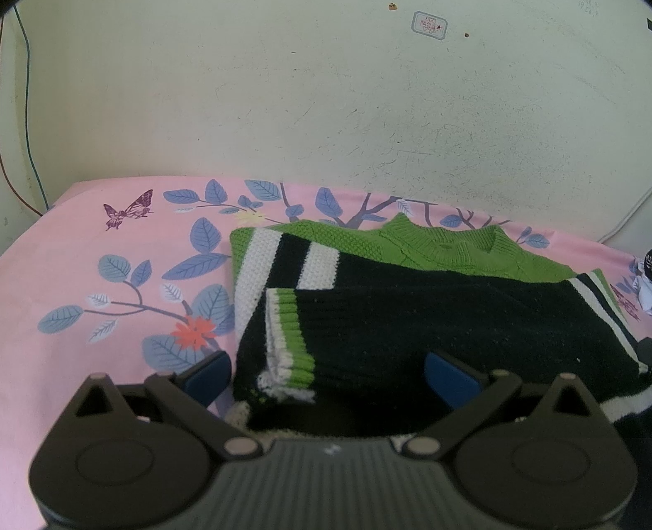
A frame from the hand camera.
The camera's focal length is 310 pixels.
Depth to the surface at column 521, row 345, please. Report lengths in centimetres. about 15.0 cm
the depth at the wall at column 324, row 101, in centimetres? about 27.9 cm
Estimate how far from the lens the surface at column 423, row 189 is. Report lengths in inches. about 13.1 in
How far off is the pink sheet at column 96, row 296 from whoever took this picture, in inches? about 6.9 in
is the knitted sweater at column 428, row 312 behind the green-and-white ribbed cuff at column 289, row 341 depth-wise yep
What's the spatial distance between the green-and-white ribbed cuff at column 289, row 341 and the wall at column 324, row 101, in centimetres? about 24.4 cm
